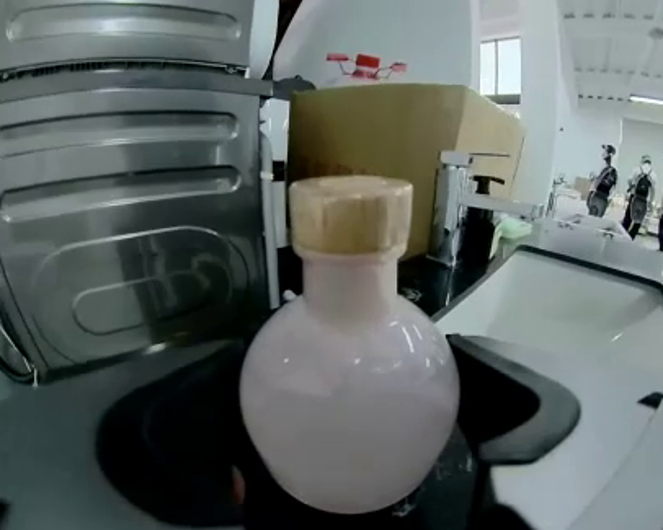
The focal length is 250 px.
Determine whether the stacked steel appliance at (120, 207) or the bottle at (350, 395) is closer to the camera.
The bottle.
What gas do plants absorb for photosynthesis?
Plants absorb carbon dioxide for photosynthesis.
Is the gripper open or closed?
Partly open, around the bottle
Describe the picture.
A round, pale pinkish bottle with a wooden cap is seen up close between dark gripper fingers, with a ribbed metal panel, a cardboard box, a faucet and a white sink behind it.
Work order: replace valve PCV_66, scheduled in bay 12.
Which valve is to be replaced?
The valve to be replaced is PCV_66.
